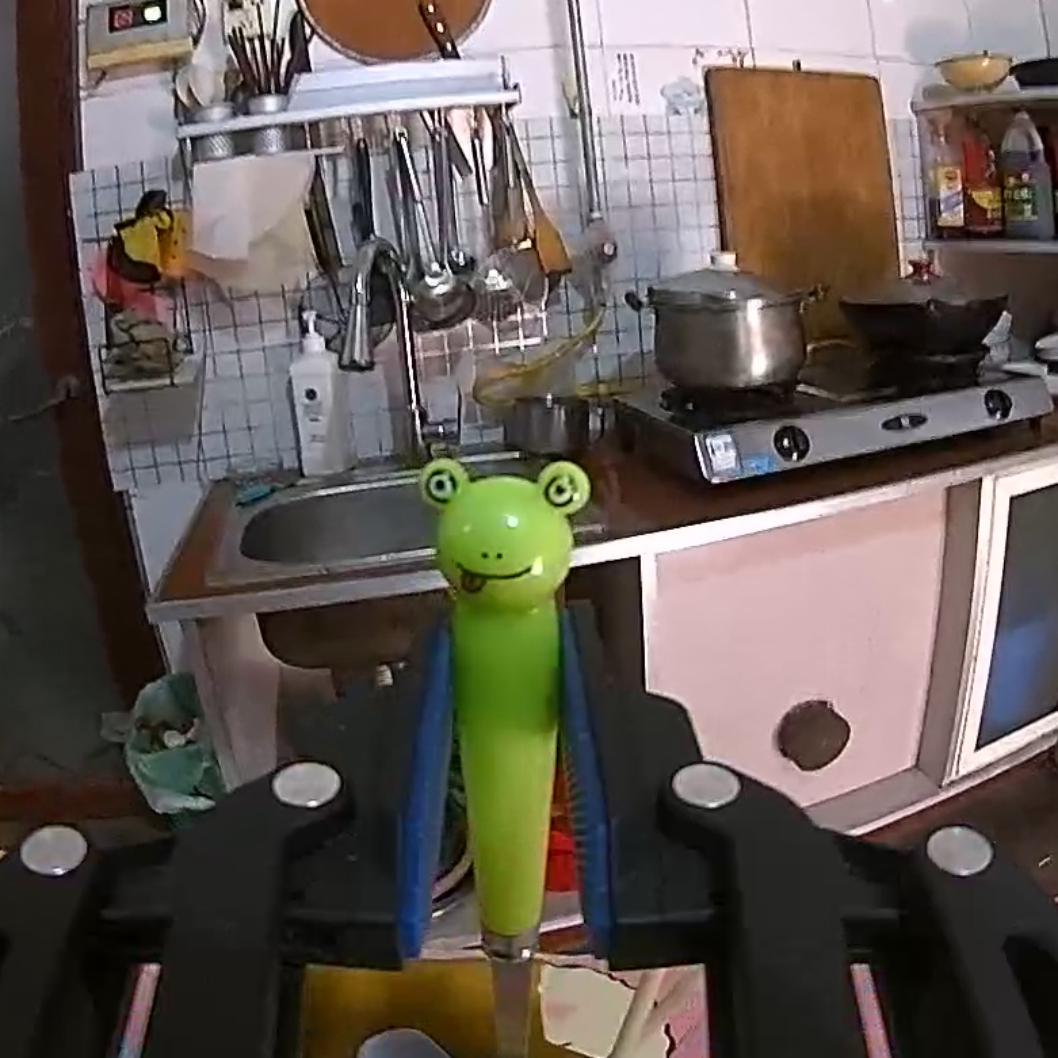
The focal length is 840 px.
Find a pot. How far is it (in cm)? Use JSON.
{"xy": [728, 332], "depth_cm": 121.7}
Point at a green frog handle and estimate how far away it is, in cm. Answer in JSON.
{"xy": [504, 684], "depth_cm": 10.6}
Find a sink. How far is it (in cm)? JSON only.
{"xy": [348, 522], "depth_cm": 118.6}
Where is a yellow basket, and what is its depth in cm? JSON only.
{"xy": [362, 1009], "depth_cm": 20.4}
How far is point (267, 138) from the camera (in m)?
1.33
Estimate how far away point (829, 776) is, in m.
1.28
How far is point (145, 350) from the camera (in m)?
1.25
